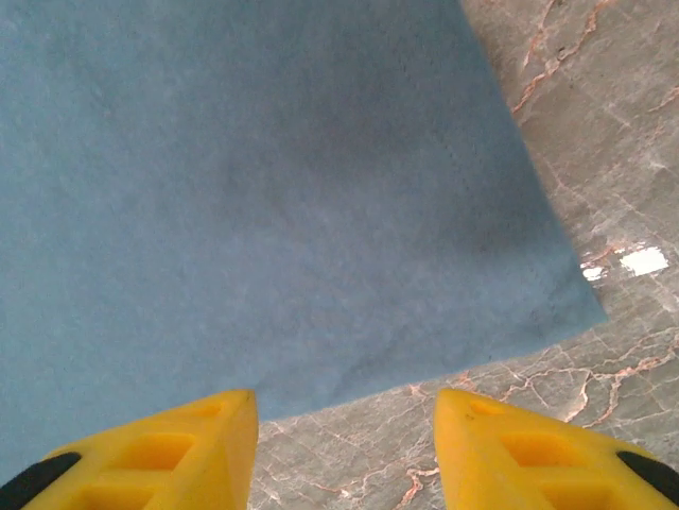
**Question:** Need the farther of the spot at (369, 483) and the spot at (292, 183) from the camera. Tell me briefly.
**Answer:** The spot at (369, 483) is further away.

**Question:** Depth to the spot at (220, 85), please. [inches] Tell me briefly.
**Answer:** Maybe 4.8 in.

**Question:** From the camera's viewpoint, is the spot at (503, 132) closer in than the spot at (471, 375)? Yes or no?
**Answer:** yes

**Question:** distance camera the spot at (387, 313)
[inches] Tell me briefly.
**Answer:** Depth: 5.5 in.

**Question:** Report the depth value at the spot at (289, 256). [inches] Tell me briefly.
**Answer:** Approximately 5.5 in.

